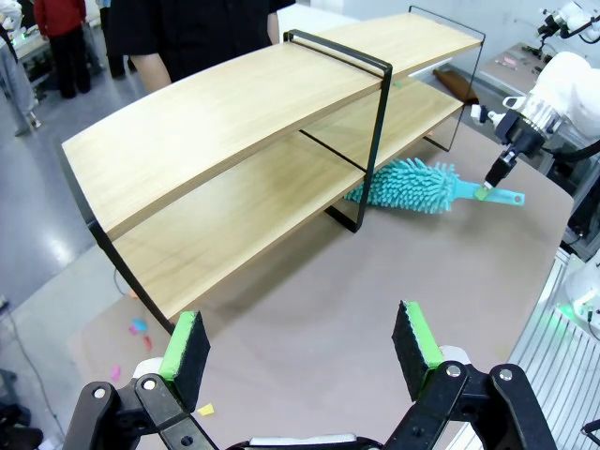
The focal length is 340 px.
Operator: Say which is more distant from the camera: the point at (293, 196) or the point at (145, 422).
Robot: The point at (293, 196).
Operator: Which is the closer of the two, the point at (130, 352) or the point at (582, 277)?
Robot: The point at (130, 352).
Operator: Give the depth of the point at (386, 377) relative to the camera.
Robot: 51.3 centimetres.
Operator: What's the extra depth of the point at (31, 304) beyond the point at (169, 104)?
Robot: 98.3 centimetres.
Operator: Any idea how far the point at (582, 277) is from the point at (130, 352)?
Robot: 107.1 centimetres.
Operator: Please give distance of the point at (31, 304) from the point at (293, 196).
Robot: 170.0 centimetres.
